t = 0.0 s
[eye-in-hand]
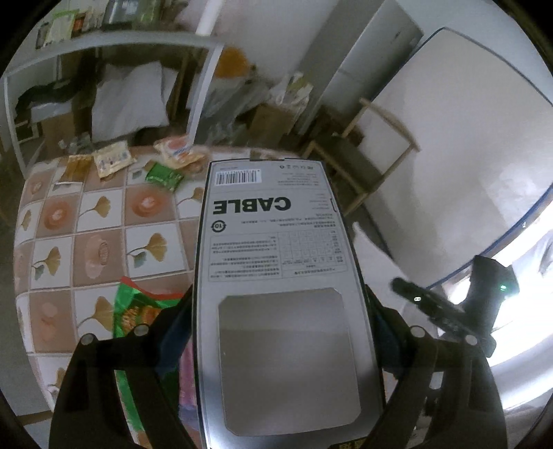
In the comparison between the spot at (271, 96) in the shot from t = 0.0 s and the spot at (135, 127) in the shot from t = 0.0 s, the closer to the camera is the spot at (135, 127) in the shot from t = 0.0 s.
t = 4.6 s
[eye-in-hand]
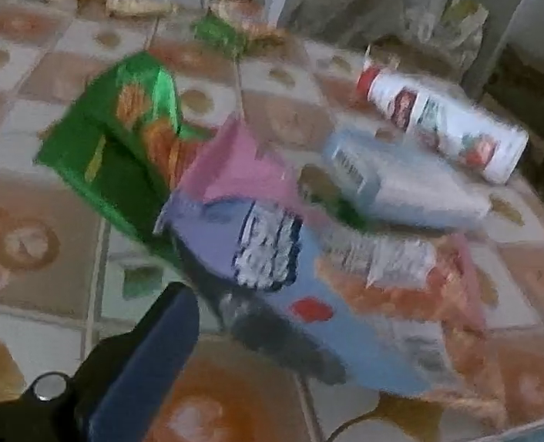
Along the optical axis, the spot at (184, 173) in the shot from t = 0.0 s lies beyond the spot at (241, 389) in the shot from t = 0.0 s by 34.3 cm.
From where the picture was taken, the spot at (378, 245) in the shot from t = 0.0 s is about 137.1 cm away.
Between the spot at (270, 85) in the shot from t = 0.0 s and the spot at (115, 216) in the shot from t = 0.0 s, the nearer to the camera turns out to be the spot at (115, 216) in the shot from t = 0.0 s.
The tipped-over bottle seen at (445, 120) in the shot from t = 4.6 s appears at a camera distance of 45.0 cm.
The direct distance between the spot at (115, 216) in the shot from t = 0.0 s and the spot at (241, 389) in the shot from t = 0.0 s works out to 35.7 cm.
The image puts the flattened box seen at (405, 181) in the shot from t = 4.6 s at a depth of 30.9 cm.
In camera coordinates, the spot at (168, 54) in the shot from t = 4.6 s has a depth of 46.4 cm.
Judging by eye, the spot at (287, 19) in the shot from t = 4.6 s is 165.8 cm from the camera.
